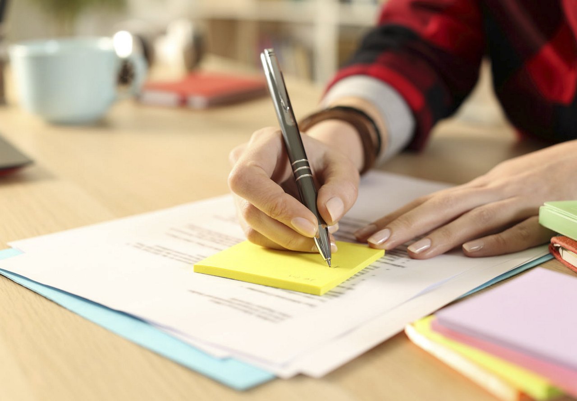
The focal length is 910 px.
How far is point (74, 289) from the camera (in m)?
0.48
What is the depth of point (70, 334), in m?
0.45
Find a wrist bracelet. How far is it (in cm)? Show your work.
Position in the image: (359, 126)
Edge pixels: (320, 110), (380, 146)
Size in the image = √((380 - 320)² + (146 - 110)²) = 70 px
Actual size ≈ 5.1 cm
Distance from the camera = focal length · actual size / size in the image = 910 · 5.1 / 70 = 66.3 cm
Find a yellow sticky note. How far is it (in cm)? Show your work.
Position in the image: (290, 267)
Edge pixels: (194, 267), (383, 253)
Size in the image = √((383 - 194)² + (267 - 253)²) = 190 px
Actual size ≈ 10.3 cm
Distance from the camera = focal length · actual size / size in the image = 910 · 10.3 / 190 = 49.3 cm
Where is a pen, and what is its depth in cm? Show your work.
Position in the image: (295, 147)
Edge pixels: (265, 50), (329, 266)
Size in the image = √((329 - 265)² + (266 - 50)²) = 225 px
Actual size ≈ 13.3 cm
Distance from the camera = focal length · actual size / size in the image = 910 · 13.3 / 225 = 53.8 cm
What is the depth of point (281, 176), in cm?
55.7
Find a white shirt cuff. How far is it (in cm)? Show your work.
Position in the image: (384, 106)
Edge pixels: (346, 77), (409, 138)
Size in the image = √((409 - 346)² + (138 - 77)²) = 88 px
Actual size ≈ 7.0 cm
Distance from the camera = focal length · actual size / size in the image = 910 · 7.0 / 88 = 72.4 cm
